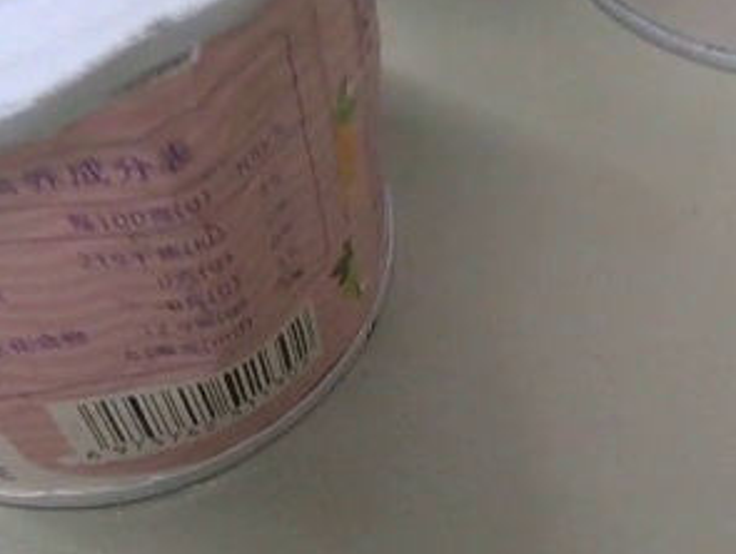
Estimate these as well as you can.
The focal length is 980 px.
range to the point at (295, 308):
0.104m
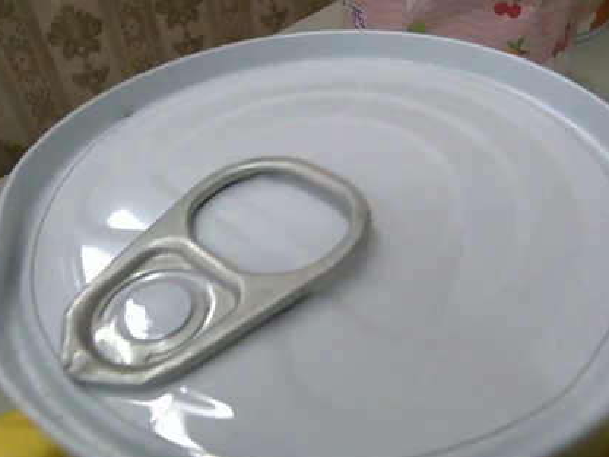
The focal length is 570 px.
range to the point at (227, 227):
0.071m
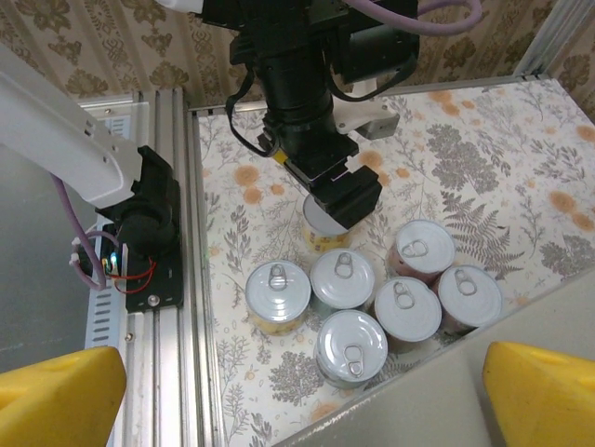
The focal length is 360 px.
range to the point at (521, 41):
0.728m
